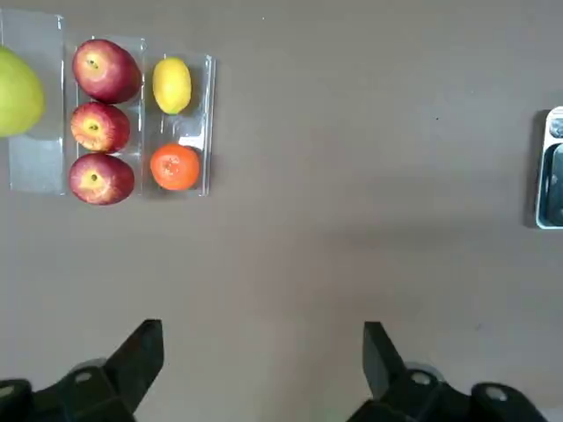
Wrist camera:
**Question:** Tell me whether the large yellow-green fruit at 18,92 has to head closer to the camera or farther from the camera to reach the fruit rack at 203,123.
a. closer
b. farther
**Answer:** b

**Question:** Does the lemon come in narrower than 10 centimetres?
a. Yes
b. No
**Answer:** a

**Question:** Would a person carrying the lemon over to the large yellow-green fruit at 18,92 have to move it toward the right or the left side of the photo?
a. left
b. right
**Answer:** a

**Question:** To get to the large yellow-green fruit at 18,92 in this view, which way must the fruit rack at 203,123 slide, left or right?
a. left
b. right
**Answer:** a

